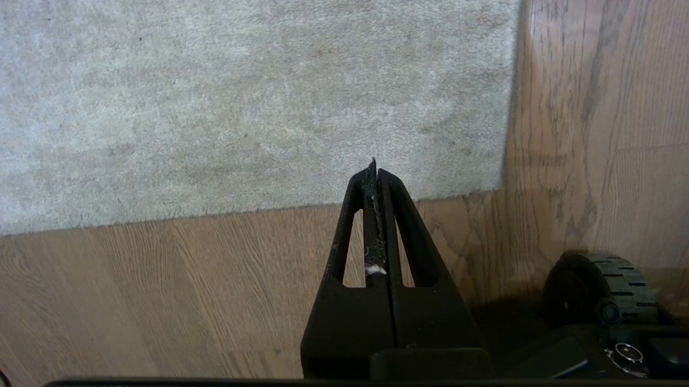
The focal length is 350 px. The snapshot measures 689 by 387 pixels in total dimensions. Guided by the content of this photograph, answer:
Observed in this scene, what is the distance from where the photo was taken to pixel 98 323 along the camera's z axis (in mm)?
638

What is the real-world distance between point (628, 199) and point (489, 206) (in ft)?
0.631

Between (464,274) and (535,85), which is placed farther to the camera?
(464,274)

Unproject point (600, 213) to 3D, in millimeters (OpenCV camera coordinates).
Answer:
(367, 15, 494)

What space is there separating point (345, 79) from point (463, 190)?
0.213 m

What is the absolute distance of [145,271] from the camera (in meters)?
0.569

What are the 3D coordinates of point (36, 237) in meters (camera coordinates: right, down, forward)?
(-0.498, 0.055, 0.557)

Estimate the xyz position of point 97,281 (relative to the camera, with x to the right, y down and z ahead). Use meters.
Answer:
(-0.425, 0.136, 0.592)

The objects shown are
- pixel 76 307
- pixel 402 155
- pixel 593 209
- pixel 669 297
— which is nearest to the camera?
pixel 402 155

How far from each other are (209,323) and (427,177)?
45.2 centimetres

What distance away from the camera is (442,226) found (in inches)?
20.19

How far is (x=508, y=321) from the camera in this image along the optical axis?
518mm

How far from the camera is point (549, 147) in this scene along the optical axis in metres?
0.456

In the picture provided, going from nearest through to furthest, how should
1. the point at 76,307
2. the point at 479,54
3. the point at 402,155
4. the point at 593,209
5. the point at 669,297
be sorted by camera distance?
the point at 479,54 < the point at 402,155 < the point at 593,209 < the point at 669,297 < the point at 76,307

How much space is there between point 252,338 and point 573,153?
582 millimetres

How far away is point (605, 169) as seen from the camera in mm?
466

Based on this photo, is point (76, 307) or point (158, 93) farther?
point (76, 307)

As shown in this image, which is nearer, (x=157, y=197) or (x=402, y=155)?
(x=402, y=155)

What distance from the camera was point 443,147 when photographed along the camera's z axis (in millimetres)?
446

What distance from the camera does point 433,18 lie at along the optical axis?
0.387 m

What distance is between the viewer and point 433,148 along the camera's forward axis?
17.57 inches

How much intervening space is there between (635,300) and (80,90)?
73.0 centimetres

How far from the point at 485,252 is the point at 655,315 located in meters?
0.202
